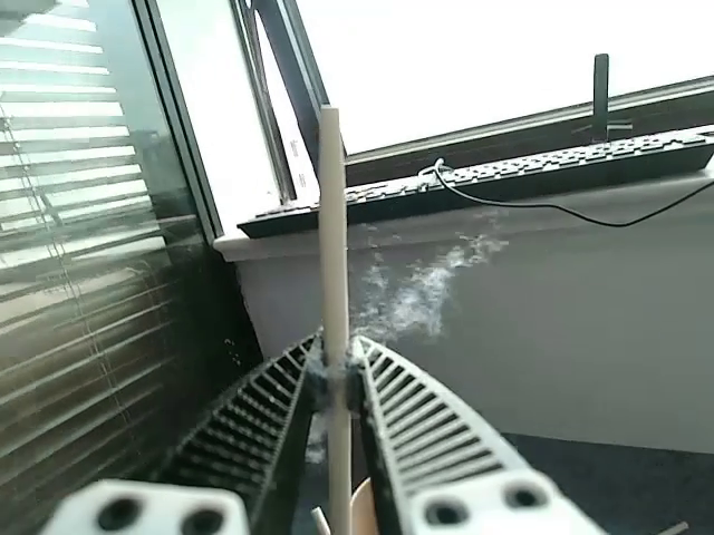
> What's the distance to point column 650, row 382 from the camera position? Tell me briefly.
About 48.4 cm from the camera.
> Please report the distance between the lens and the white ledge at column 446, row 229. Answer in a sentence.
It's roughly 50.2 cm from the lens.
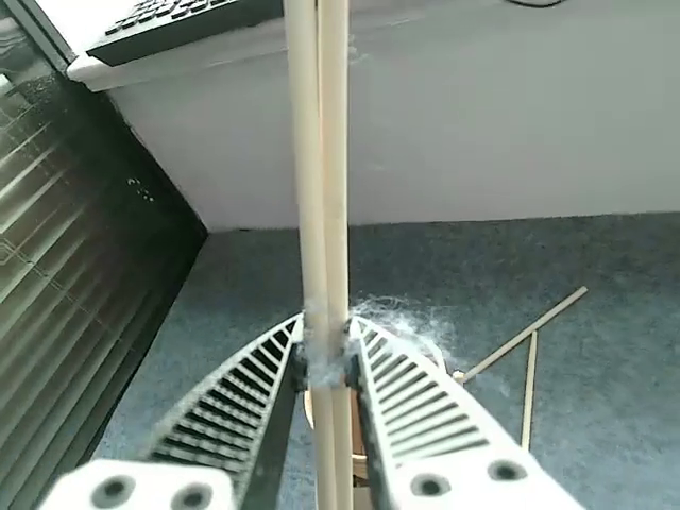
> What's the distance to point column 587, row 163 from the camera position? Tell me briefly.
About 47.5 cm from the camera.
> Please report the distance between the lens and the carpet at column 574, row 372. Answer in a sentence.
It's roughly 42.6 cm from the lens.
